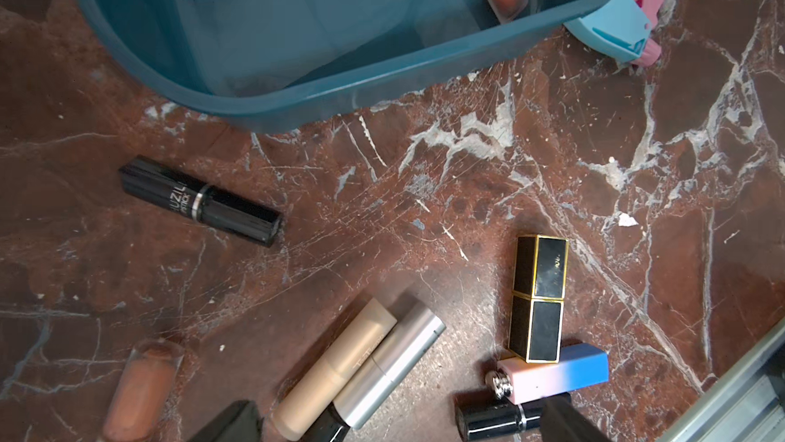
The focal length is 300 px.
**Question:** Is the pink-to-blue case @ (x=552, y=378) located at the right of the gripper, in this picture? Answer yes or no.
**Answer:** Yes

**Question:** Forward distance along the approach axis, fingertips to the pink-to-blue case @ (x=552, y=378)?
**Answer:** 2.8 inches

